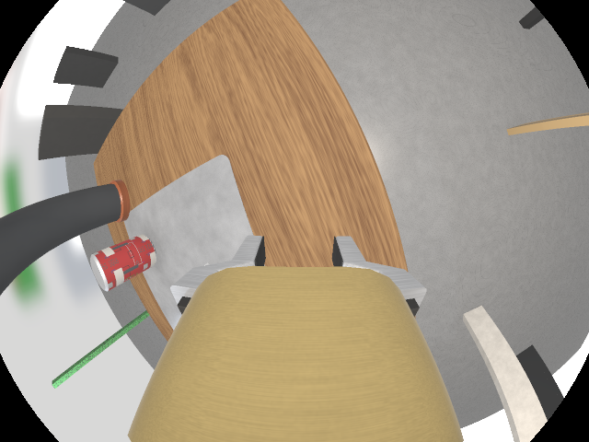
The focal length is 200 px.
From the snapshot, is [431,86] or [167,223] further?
[431,86]

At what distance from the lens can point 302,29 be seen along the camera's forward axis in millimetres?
162

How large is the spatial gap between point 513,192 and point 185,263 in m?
1.53

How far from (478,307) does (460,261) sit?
1.469ft

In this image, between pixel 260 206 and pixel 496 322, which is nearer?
pixel 260 206

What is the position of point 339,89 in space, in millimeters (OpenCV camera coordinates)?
(46, -136, 175)

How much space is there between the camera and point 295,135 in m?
0.20

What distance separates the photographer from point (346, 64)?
2.570 ft

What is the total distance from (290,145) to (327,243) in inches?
4.46

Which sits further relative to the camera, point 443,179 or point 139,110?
point 443,179

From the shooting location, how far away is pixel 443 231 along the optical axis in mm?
855

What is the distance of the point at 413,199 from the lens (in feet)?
2.85

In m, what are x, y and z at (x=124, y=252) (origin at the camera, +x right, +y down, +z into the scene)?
(-0.280, 0.052, 0.246)

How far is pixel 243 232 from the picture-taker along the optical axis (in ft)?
0.80

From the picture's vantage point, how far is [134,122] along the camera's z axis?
261mm

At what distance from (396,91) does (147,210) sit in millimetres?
1086

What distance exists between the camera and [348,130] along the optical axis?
184 millimetres
